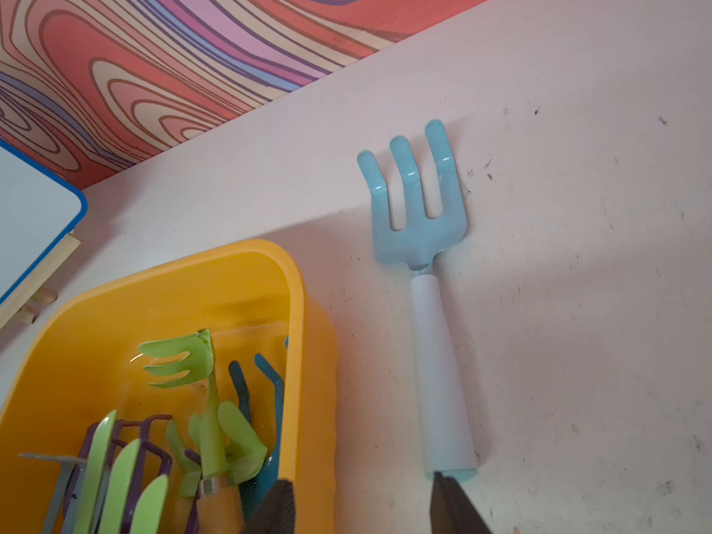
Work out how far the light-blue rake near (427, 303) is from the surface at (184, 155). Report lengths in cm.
Around 38.7 centimetres, point to point.
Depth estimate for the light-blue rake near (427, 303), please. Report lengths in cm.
Estimated at 20.9 centimetres.
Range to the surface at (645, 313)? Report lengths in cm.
About 17.3 centimetres from the camera.
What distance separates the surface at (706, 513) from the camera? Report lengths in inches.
It's about 5.2 inches away.
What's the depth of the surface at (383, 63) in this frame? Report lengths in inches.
14.8 inches, roughly.
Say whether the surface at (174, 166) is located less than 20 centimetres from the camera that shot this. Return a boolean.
False
